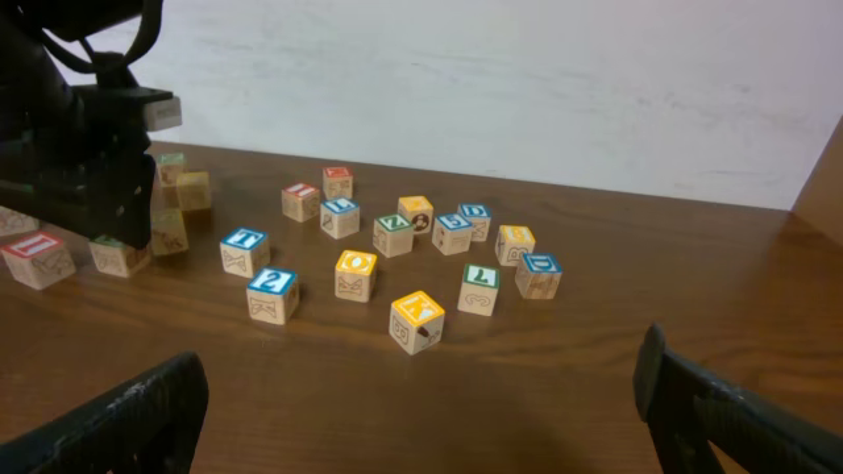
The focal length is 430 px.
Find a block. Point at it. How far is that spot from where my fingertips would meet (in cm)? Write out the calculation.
Where the fingertips would meet: at (416, 392), depth: about 9.5 cm
Block: at (416, 315), depth: about 31.0 cm
Forward = object depth - fingertip depth = 31.0 - 9.5 = 21.5 cm
Right of the fingertips: about 0.0 cm
Down from the fingertips: about 2.3 cm
Total distance = sqrt(forward^2 + right^2 + down^2) = sqrt(21.5^2 + 0.0^2 + 2.3^2) = 21.6 cm
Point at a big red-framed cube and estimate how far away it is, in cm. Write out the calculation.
Location: (299, 196)
Edge pixels: (300, 183), (300, 221)
Apparent size = 221 - 183 = 38 px
Actual size: about 4.2 cm
Depth = focal length * actual size / apparent size = 430 * 4.2 / 38 = 47.5 cm
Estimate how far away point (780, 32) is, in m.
0.52
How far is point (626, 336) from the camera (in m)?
0.36
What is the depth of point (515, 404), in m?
0.29
